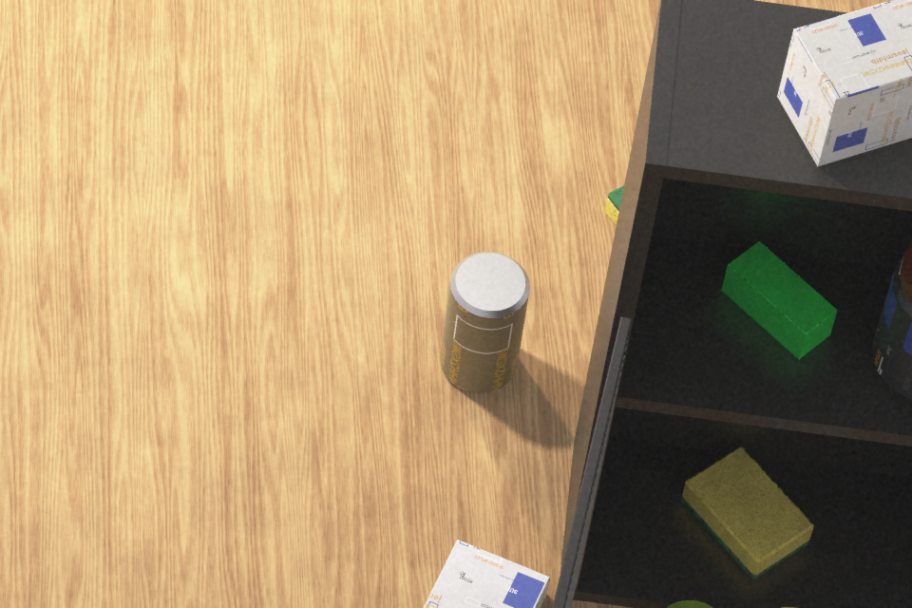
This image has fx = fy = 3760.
From where the picture was taken, the surface at [648, 41] is about 3.41m away.
Straight-line distance, the can at [484, 321] to the sponge at [747, 512]: 0.27m.
Seen from the camera, the block at [779, 299] lies at a depth of 2.84m.
The Euclidean distance from the surface at [648, 41] to the block at [779, 299] measures 0.62m.
The surface at [591, 515] is at a depth of 2.90m.
The can at [484, 321] sits 3.09m from the camera.
In this image, the depth of the sponge at [747, 512] is roughly 3.08m.
